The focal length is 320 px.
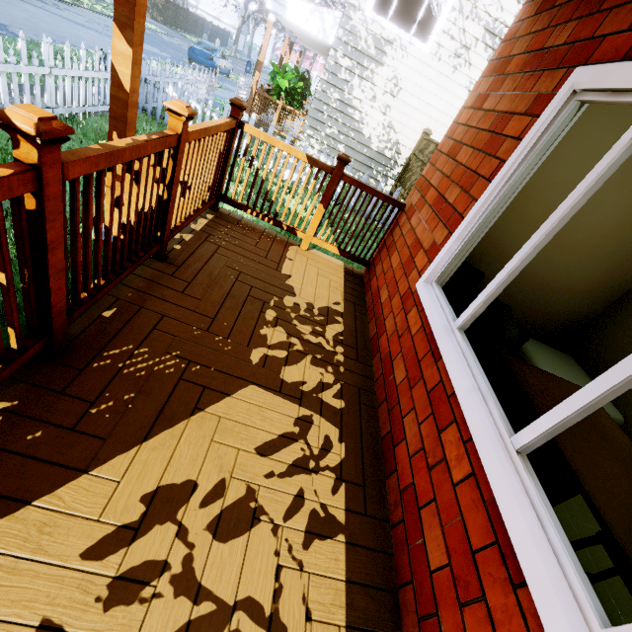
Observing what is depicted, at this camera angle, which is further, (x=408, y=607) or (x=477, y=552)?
(x=408, y=607)

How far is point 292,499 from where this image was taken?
1524 millimetres

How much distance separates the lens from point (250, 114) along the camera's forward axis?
10.4 meters

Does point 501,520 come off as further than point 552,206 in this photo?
No

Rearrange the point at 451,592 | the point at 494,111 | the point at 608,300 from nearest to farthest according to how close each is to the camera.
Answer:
1. the point at 451,592
2. the point at 494,111
3. the point at 608,300

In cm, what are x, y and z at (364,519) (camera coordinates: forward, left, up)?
(160, -25, -103)

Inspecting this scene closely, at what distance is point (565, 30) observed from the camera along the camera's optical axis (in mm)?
1854

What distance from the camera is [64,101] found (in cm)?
639

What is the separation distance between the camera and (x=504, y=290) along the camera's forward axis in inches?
153

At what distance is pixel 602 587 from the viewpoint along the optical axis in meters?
1.90

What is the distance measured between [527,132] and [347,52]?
9.60 metres

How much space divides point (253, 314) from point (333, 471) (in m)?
1.26

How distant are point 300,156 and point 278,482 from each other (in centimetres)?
289

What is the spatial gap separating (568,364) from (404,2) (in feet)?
44.3

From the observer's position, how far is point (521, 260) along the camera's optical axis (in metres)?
1.51

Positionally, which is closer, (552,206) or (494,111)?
(494,111)

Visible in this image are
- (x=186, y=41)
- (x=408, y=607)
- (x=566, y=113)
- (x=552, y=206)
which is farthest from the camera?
(x=186, y=41)

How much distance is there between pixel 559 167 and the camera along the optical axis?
10.1ft

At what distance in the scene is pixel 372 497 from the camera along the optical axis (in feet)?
5.60

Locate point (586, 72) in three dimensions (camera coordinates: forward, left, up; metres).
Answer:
(1.51, -1.29, 1.16)

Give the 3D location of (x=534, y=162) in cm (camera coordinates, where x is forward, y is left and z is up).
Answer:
(173, -120, 84)

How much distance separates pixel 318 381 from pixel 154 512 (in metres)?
1.19

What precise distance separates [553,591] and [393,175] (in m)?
11.5
